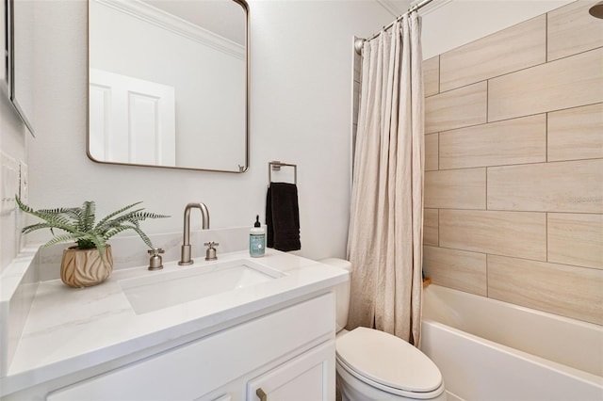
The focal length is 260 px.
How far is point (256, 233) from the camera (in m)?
1.066
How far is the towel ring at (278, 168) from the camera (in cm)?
130.6
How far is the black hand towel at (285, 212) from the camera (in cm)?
127.2
